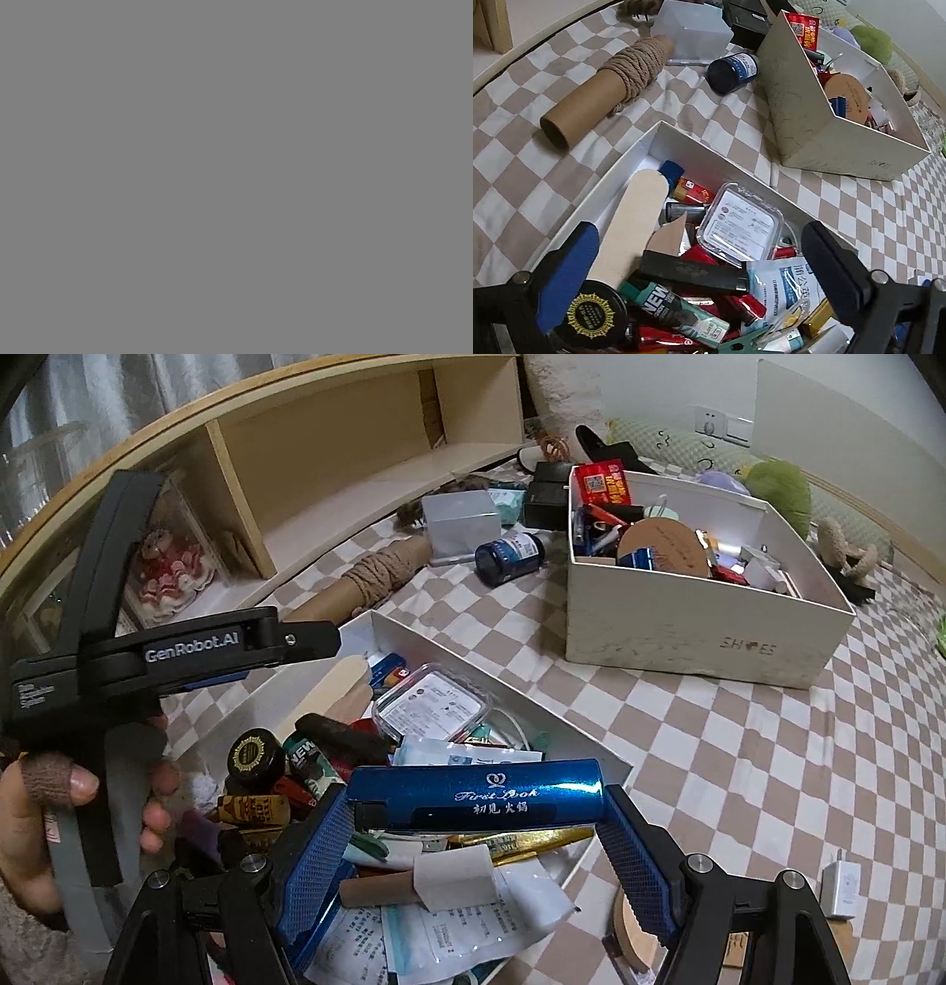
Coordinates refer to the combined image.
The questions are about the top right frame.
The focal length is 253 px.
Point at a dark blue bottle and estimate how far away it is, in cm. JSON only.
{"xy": [733, 71], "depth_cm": 32.9}
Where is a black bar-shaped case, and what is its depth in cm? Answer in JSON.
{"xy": [694, 272], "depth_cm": 16.2}
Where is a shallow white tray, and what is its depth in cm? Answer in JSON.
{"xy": [717, 155], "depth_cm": 23.2}
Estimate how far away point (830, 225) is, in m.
0.303
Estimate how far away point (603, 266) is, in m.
0.161
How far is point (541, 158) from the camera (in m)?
0.205
